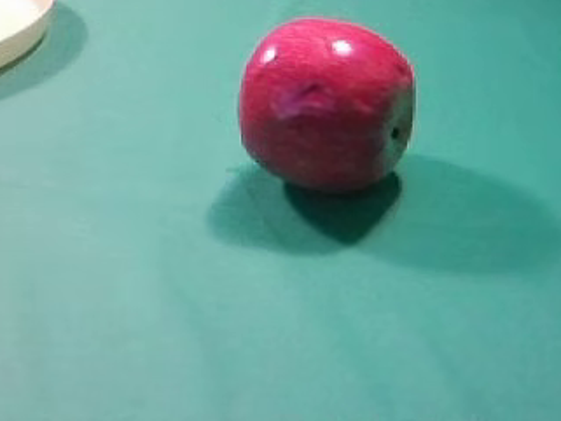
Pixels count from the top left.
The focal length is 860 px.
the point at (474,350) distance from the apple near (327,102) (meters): 0.121
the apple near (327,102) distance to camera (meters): 0.367
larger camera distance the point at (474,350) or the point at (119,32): point at (119,32)
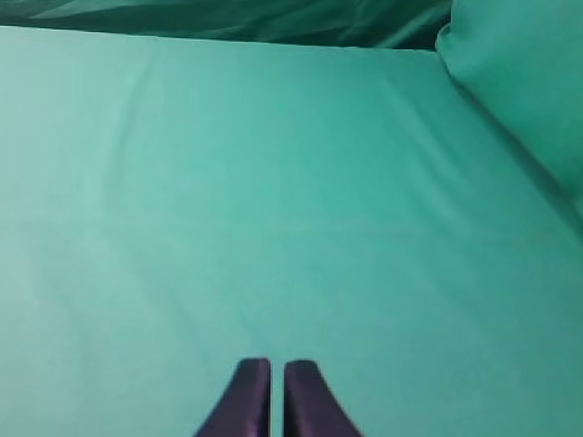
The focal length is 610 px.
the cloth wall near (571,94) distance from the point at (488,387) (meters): 0.240
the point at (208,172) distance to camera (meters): 0.454
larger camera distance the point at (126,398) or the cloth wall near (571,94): cloth wall near (571,94)
